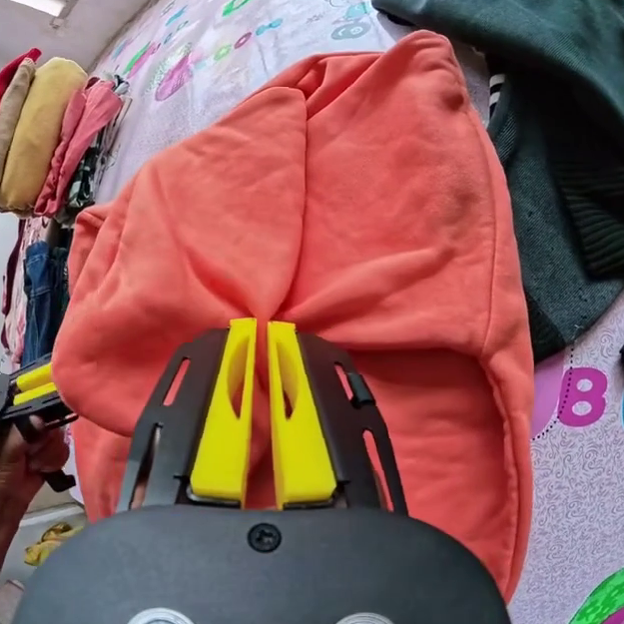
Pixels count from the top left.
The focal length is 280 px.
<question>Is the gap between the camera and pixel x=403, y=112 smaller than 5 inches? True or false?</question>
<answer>false</answer>
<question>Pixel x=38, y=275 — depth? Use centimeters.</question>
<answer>45.1 centimeters</answer>
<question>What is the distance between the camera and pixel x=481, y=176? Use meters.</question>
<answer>0.169 meters</answer>
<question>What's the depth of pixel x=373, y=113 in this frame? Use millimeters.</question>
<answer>214 millimeters</answer>
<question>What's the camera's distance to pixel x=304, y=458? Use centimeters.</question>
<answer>6.6 centimeters</answer>
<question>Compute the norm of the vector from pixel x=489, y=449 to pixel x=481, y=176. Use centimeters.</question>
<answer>19.3 centimeters</answer>
